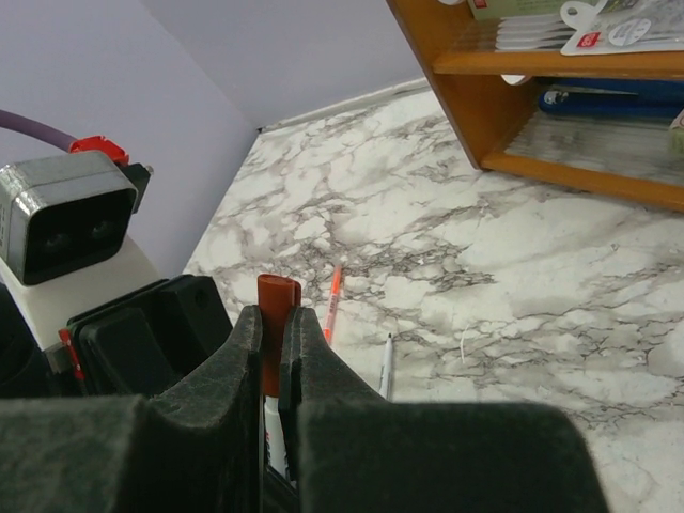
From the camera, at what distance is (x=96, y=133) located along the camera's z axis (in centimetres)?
72.6

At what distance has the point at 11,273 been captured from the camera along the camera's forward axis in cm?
15.5

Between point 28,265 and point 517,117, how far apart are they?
0.54 metres

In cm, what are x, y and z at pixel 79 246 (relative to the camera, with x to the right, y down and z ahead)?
(-9.6, -0.4, 16.2)

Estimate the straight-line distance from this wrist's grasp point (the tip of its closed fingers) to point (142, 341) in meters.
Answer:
0.06

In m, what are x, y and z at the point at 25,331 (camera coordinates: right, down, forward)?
(-0.151, 0.036, 0.207)

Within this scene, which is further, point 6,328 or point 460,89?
point 460,89

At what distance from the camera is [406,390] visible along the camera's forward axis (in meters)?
0.45

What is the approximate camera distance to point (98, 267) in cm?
17.8

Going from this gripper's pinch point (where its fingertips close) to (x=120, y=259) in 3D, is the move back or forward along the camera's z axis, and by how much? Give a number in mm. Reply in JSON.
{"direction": "forward", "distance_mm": 38}

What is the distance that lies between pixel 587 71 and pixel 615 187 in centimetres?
13.5

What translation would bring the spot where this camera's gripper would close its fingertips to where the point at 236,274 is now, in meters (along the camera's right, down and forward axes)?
(-0.144, 0.008, 0.560)

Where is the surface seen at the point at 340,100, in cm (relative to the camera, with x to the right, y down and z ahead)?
(-0.4, -28.6, 85.5)

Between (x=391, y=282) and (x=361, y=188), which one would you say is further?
(x=361, y=188)

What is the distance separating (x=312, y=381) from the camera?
3.36 inches

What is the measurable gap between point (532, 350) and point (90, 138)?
37.4cm

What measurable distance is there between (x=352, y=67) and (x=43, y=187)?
0.71 metres

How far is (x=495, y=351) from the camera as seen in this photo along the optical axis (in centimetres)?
42.7

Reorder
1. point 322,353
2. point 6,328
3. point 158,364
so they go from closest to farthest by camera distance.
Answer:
1. point 322,353
2. point 158,364
3. point 6,328

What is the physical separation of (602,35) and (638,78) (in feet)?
0.17

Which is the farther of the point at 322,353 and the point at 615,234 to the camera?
the point at 615,234

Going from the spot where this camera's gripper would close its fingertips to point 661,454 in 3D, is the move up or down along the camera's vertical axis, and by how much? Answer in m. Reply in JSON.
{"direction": "down", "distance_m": 0.114}

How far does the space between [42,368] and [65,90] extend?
2.099 feet

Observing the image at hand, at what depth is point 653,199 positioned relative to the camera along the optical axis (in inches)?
16.14

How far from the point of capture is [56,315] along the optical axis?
162mm

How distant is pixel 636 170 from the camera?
1.490 feet

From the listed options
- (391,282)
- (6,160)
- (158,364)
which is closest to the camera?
(158,364)
